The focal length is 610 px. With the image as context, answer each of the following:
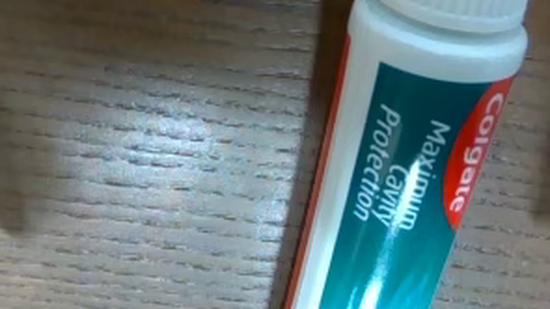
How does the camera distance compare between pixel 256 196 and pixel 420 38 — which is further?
pixel 256 196

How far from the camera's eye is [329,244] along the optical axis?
89 millimetres

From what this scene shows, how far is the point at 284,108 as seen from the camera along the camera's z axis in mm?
96

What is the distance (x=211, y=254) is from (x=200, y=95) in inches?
1.28

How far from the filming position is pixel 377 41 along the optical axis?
6.9cm

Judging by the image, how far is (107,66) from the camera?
92 millimetres

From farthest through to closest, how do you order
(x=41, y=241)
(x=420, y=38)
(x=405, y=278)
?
(x=41, y=241), (x=405, y=278), (x=420, y=38)

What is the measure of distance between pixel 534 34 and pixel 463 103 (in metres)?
0.03

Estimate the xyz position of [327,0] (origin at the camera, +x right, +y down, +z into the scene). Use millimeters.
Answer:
(7, -22, 86)

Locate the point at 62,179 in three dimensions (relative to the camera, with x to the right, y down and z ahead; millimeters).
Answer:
(-36, 4, 103)

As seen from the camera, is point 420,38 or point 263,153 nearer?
point 420,38

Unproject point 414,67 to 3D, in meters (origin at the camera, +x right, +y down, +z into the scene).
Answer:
(0.016, -0.010, 0.068)

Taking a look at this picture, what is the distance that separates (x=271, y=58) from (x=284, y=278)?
0.146 ft

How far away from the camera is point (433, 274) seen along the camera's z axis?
0.09 metres

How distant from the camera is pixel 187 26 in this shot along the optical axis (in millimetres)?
88

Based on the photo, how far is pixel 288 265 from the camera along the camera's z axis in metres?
0.11

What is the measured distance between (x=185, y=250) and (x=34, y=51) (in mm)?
44

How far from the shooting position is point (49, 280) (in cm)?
11.6

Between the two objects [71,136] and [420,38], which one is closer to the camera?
[420,38]

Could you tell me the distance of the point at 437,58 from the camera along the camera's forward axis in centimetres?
6.7

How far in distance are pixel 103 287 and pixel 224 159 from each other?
0.04 metres

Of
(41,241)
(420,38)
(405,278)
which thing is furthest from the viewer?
(41,241)

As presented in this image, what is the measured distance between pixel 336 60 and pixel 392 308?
0.123 feet
